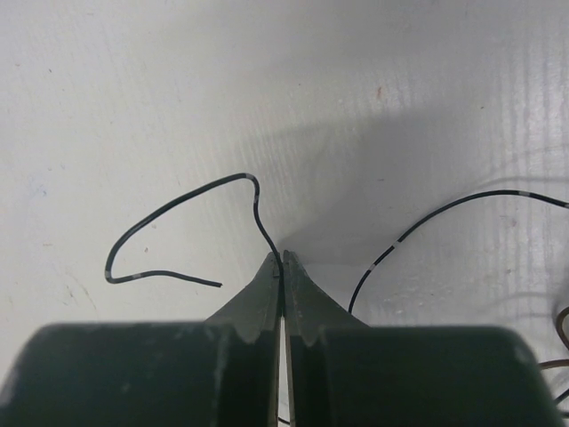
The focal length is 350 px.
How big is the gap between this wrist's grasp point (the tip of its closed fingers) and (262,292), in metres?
0.05

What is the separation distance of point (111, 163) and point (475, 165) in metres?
0.17

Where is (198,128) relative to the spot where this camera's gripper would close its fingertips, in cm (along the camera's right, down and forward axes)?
(-3.6, -5.6, 0.1)

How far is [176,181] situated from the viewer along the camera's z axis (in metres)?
0.16

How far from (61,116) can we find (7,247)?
0.12 metres

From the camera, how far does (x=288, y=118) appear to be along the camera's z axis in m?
0.13

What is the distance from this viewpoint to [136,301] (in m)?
0.20

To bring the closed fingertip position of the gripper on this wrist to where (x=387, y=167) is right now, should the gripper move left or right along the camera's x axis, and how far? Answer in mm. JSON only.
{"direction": "right", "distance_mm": 38}

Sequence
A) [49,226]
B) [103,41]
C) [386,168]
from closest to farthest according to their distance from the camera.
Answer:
[386,168], [103,41], [49,226]

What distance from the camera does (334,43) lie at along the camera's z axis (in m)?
0.12

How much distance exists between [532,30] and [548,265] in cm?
7.2

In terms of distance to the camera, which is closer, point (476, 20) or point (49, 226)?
point (476, 20)

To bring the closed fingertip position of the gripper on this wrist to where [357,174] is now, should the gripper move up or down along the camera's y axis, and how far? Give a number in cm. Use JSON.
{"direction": "up", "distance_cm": 3.4}

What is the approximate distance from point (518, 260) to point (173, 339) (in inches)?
4.83

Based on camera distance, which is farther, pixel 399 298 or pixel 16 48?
pixel 16 48

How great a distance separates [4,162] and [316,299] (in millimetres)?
227

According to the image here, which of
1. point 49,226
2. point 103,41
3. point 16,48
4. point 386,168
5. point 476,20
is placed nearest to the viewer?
point 476,20

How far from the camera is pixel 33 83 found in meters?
0.18

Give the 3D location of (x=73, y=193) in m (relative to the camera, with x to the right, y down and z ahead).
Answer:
(-0.121, -0.014, 0.197)

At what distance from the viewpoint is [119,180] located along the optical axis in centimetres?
17.9

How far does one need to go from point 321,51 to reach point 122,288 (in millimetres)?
171

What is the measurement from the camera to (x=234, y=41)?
0.433 feet

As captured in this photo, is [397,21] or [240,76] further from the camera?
[240,76]

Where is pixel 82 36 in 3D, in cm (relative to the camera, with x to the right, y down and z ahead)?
(-9.5, -8.5, 16.0)

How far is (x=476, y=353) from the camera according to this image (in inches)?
1.24

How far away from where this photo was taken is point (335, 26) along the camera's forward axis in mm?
117

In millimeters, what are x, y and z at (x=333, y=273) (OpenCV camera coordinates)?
(20, 23, 146)
